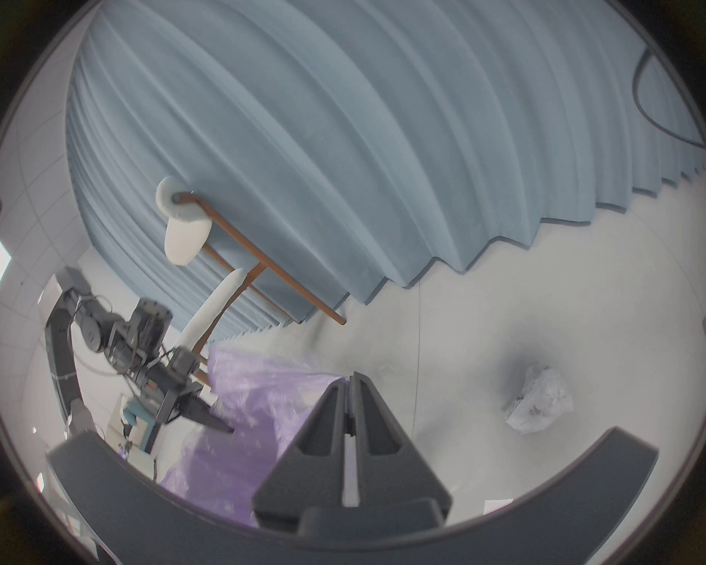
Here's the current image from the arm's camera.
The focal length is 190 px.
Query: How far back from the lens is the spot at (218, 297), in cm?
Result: Somewhere near 45.7 cm.
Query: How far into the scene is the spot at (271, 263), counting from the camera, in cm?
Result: Roughly 58.0 cm from the viewpoint.
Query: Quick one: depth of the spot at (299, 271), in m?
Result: 0.726 m.
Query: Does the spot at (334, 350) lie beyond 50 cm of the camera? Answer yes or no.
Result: yes
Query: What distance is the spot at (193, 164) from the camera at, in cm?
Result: The spot at (193, 164) sits about 46.5 cm away.
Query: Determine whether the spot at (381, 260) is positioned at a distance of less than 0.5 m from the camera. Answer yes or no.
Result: no
